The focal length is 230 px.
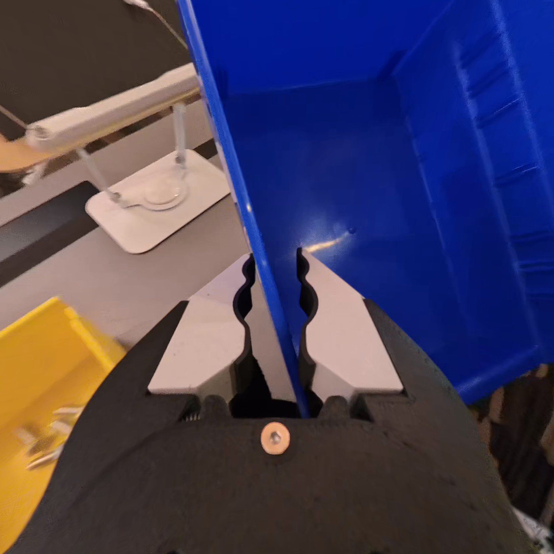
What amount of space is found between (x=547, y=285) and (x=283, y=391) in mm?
260

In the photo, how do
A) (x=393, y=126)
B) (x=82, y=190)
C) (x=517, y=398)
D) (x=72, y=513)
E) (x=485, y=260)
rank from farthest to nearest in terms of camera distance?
(x=82, y=190), (x=517, y=398), (x=393, y=126), (x=485, y=260), (x=72, y=513)

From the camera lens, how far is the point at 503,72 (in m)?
0.157

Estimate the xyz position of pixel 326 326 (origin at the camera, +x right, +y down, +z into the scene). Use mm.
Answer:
(17, 17, 82)

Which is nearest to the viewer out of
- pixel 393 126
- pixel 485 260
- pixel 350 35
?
pixel 350 35

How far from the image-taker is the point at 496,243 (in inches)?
7.42

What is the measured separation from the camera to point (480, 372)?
17.7 centimetres

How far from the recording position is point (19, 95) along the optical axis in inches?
8.83

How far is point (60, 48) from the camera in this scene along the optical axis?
0.771 feet

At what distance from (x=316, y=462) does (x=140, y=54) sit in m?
0.404

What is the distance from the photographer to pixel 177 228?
39.1cm

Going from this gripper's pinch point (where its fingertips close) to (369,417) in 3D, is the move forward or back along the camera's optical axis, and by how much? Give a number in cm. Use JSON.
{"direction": "back", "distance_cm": 9.5}

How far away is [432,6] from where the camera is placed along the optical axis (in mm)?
170

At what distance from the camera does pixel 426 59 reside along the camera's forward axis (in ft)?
0.635

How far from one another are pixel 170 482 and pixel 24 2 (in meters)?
0.409

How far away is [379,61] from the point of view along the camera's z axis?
202mm

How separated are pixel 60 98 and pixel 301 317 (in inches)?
12.97

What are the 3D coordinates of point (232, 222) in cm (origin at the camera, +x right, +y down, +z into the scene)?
(-7.7, -9.5, 40.5)

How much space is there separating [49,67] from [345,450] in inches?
15.38

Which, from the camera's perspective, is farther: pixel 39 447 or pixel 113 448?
pixel 39 447

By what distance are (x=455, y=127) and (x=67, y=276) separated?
1.656 feet

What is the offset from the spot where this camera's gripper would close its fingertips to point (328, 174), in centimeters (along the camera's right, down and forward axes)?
(4.5, -7.5, 5.4)

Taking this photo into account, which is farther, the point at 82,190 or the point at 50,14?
the point at 82,190

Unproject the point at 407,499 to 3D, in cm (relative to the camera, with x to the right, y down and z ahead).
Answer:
(2.3, 3.9, 4.1)

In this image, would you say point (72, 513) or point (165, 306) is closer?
point (72, 513)

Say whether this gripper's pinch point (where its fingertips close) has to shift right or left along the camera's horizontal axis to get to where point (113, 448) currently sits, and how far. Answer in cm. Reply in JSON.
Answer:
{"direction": "left", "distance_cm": 3.6}

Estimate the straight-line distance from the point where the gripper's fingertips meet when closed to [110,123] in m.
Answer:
0.267
